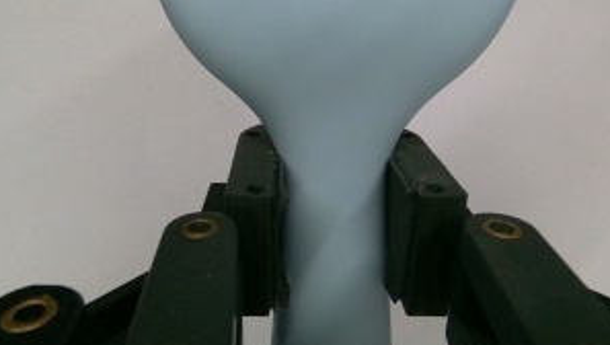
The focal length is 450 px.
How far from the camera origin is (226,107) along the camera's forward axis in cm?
25.3

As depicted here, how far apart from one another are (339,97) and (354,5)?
17 mm

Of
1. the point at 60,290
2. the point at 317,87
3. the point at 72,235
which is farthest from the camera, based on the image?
the point at 72,235

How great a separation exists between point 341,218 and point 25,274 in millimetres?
200

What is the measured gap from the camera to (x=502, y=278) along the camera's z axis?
6.4 centimetres

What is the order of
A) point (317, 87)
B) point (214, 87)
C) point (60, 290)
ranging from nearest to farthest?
1. point (60, 290)
2. point (317, 87)
3. point (214, 87)

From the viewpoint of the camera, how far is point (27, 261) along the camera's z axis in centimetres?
22.3

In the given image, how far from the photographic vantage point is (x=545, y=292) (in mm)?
61

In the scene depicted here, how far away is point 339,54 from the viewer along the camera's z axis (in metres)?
0.082

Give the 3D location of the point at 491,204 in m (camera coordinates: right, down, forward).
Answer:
(0.095, 0.016, 0.228)

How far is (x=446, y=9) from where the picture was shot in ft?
0.261

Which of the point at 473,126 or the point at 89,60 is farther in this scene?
the point at 89,60

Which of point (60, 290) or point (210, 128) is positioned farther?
point (210, 128)

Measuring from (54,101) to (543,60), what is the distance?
0.940ft

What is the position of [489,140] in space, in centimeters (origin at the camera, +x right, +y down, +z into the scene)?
(9.9, -1.7, 24.1)

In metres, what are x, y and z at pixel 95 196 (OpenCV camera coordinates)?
(-0.111, 0.013, 0.235)

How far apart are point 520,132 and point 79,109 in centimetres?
24.8

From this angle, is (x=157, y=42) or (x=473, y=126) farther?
(x=157, y=42)

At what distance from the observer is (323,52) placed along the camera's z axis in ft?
0.270

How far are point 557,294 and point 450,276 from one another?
0.96 inches

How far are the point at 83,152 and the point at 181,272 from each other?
0.211 metres

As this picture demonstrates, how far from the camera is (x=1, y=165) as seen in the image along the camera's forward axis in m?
0.243

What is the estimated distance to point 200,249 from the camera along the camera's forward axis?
68 millimetres
